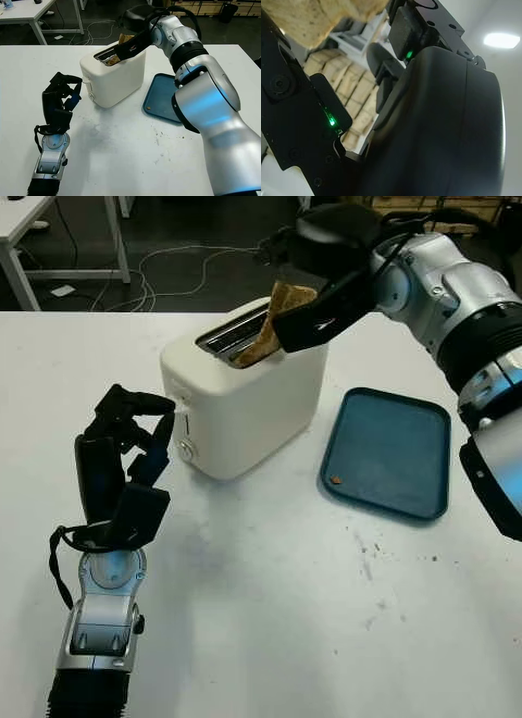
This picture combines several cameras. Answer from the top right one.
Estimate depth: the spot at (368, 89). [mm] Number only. 3533
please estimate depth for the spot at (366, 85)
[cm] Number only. 352
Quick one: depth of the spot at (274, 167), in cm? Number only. 390
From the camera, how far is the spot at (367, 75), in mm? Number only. 3588
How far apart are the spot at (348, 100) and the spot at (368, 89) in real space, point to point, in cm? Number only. 42
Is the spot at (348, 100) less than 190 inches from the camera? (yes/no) Yes.
